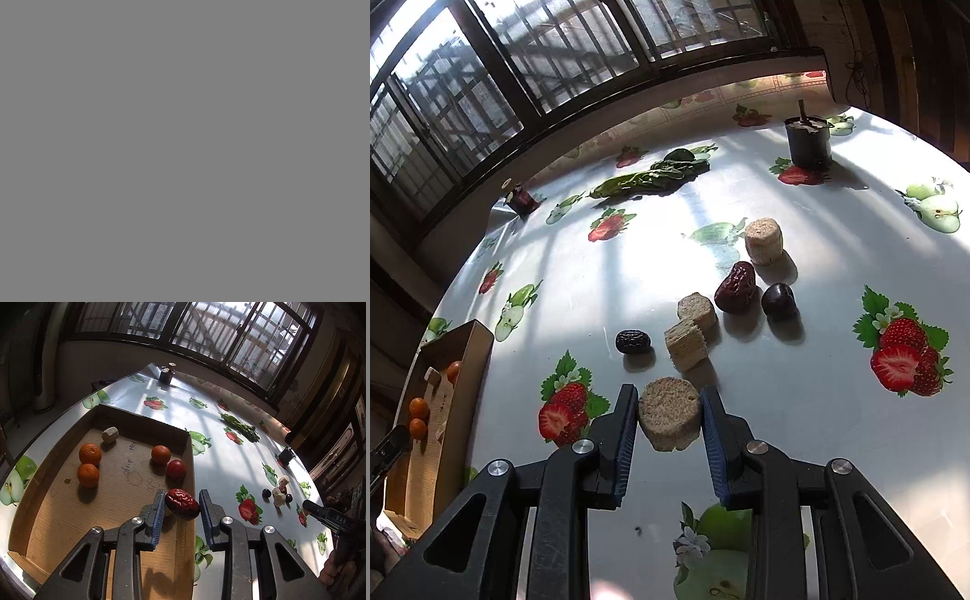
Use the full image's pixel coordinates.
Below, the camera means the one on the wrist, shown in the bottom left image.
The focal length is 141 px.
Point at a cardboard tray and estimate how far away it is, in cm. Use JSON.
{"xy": [191, 460], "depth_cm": 22.8}
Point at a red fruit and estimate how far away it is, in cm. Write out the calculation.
Position in the image: (176, 469)
Endpoints: (176, 480), (177, 459)
Size in the image = √((177 − 176)² + (480 − 459)²) = 21 px
Actual size ≈ 3.3 cm
Distance from the camera = focal length × actual size / size in the image = 141 × 3.3 / 21 = 22.2 cm
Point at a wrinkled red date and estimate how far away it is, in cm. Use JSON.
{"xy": [181, 506], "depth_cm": 11.1}
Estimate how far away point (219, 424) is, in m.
0.46
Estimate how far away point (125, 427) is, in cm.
26.3
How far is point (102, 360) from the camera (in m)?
1.00
